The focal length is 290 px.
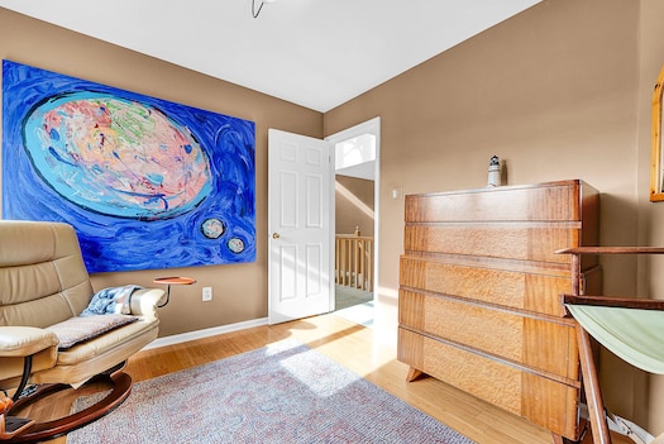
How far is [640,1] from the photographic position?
1429 mm

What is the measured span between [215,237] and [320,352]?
139cm

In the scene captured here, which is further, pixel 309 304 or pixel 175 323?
pixel 309 304

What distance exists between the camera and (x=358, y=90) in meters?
2.97

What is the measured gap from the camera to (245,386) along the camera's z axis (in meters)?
1.79

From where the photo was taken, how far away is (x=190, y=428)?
1.42 m

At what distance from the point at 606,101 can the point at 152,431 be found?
9.46 ft

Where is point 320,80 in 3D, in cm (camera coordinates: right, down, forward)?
(-11, -134, 276)

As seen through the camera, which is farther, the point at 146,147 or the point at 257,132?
the point at 257,132

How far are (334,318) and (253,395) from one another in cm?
154

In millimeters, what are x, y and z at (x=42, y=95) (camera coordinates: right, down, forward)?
(-1962, -852, 1977)

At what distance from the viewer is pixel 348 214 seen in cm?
577

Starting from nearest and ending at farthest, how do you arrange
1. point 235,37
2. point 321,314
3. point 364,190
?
point 235,37 < point 321,314 < point 364,190

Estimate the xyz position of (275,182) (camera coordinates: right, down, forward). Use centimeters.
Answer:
(-59, -40, 297)

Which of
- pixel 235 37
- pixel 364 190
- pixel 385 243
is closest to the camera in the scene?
pixel 235 37

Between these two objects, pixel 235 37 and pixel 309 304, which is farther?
pixel 309 304

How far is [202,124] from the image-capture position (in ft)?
8.54

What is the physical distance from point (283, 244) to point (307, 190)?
66cm

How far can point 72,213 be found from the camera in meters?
2.06

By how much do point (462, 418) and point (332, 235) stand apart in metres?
2.18

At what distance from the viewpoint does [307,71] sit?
2612mm

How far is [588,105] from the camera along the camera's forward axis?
159 cm

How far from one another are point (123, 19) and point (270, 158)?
4.70 ft
